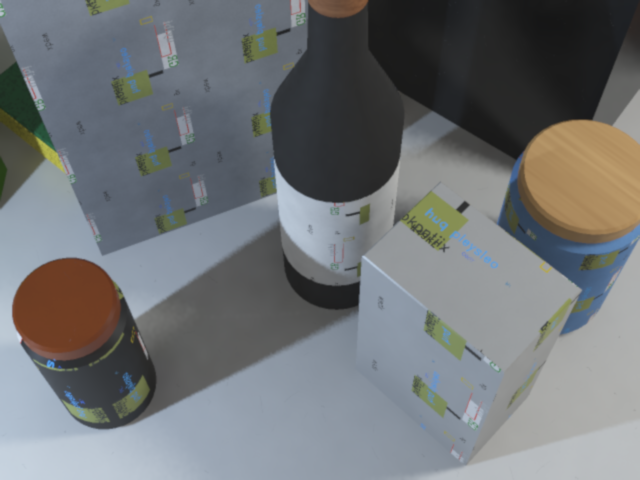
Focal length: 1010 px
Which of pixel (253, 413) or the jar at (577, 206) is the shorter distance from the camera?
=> the jar at (577, 206)
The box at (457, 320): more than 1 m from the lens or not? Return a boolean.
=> false
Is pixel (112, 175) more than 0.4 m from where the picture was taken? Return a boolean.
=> true
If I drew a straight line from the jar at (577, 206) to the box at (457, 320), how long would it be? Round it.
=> 0.11 m
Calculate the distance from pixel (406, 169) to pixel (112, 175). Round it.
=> 0.23 m
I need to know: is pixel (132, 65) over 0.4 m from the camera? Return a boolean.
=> true
